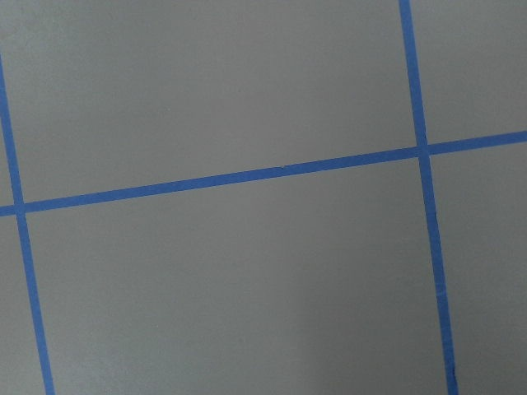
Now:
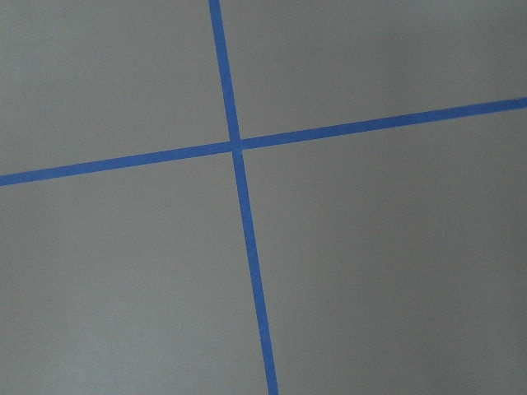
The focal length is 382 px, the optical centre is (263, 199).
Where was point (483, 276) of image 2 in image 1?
[256, 339]
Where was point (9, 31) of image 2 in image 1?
out of view
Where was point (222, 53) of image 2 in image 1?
[6, 123]
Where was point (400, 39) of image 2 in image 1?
[168, 110]
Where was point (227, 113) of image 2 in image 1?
[11, 179]
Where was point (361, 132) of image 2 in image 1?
[134, 197]
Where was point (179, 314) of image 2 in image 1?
out of view
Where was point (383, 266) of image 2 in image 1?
[158, 326]
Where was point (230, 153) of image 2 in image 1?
[14, 216]
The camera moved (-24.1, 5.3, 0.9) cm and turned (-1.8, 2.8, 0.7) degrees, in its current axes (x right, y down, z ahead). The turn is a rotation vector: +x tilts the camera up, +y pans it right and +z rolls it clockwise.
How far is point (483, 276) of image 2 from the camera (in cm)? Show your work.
In image 1: (256, 339)
Lens distortion: small
With the camera's turn undone = (256, 339) rotated by (1.8, -2.8, -0.7) degrees = (239, 326)
Parallax in x = 239 − 483 = -244 px
Pixels from centre = 239 − 263 = -24 px
Depth = (focal length × move right − pixels from centre × move ahead) ÷ parallax = (382 × (-24.1) − (-24) × 0.9) ÷ (-244) = (-9206.2 − (-21.6)) ÷ (-244) = -9184.6 ÷ (-244) = 37.6 cm
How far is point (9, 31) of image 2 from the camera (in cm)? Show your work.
In image 1: out of view, so can't triangulate
Estimated depth ≈ 35.9 cm
